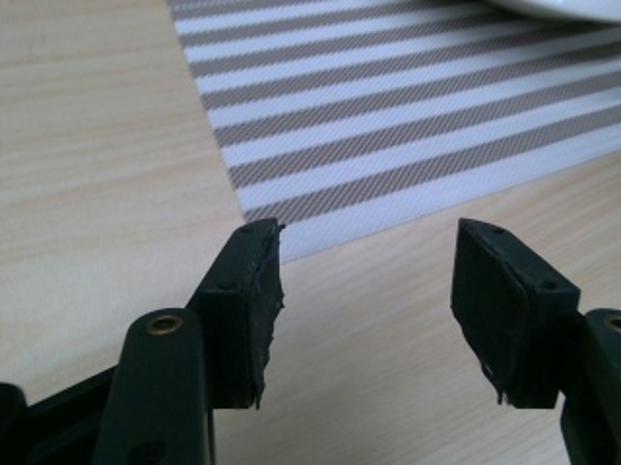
Give me the depth of point (571, 185). Use cm.
=> 18.7 cm from the camera.
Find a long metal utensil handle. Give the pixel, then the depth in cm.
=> I can't tell, because I don't see any long metal utensil handle.
How much distance separates the camera from the striped placemat @ (408, 124) in cm?
=> About 19.8 cm.
the depth at point (121, 279) in cm?
=> 15.1 cm from the camera.
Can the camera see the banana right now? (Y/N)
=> N.
